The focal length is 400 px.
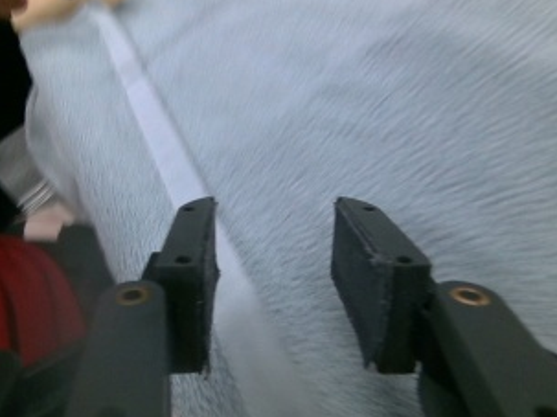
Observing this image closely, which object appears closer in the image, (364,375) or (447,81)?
(364,375)

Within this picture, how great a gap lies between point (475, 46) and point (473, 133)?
51mm

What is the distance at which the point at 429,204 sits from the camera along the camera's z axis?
0.163m

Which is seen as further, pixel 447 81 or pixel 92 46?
pixel 92 46

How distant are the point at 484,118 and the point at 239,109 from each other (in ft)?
0.386

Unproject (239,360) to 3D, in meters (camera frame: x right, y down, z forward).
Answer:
(-0.015, 0.057, 0.148)

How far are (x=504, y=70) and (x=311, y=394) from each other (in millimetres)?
158

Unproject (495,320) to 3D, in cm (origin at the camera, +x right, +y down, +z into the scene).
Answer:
(3.4, 1.8, 6.6)

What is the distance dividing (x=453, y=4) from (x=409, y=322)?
19.6cm

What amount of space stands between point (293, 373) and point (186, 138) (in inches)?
5.27

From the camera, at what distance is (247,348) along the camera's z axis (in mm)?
150

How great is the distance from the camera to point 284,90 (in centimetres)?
21.9

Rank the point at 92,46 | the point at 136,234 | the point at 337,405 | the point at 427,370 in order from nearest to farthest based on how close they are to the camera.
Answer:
the point at 427,370
the point at 337,405
the point at 136,234
the point at 92,46

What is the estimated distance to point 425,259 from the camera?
7.6cm

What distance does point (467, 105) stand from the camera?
0.593ft

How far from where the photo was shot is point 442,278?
0.147 m

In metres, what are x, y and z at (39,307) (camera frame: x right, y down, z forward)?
(-0.151, 0.063, 0.238)

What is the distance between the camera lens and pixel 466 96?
18.3 centimetres

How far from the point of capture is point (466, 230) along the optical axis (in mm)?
153

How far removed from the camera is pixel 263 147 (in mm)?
201

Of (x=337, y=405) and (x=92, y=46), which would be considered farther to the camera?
(x=92, y=46)

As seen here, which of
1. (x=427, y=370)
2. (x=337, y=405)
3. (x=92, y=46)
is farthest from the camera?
(x=92, y=46)
